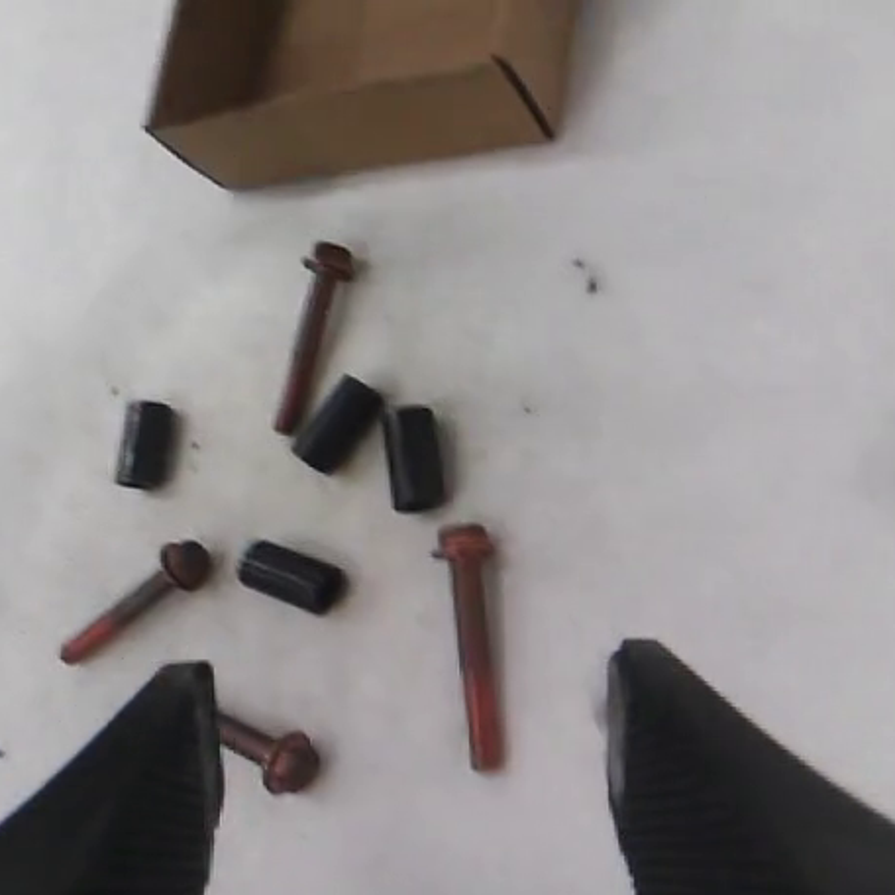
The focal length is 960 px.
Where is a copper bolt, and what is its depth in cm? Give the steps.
Position in the image: (466, 548)
Endpoints: (463, 524), (476, 769)
Apparent size = sqrt((476 - 463)**2 + (769 - 524)**2) = 245 px
True size ~ 7.4 cm
Depth = focal length * true size / apparent size = 960 * 7.4 / 245 = 29.0 cm
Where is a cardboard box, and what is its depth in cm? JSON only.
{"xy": [297, 57], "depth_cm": 42.0}
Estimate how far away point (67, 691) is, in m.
0.38
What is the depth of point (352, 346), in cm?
36.2
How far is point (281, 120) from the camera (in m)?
0.36
